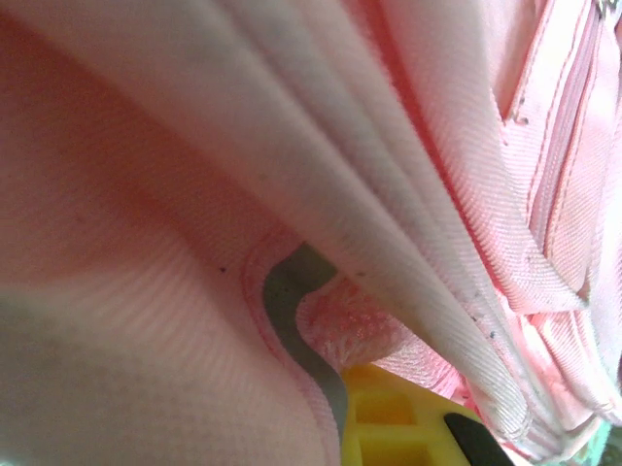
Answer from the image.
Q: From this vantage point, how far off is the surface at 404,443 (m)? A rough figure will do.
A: 0.06 metres
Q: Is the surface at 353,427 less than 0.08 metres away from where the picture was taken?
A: yes
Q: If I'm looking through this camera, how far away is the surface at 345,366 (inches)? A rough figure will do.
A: 3 inches
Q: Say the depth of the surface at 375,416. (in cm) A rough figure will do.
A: 7 centimetres
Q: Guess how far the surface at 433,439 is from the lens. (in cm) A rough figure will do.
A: 6 centimetres
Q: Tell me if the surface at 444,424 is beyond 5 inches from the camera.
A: no
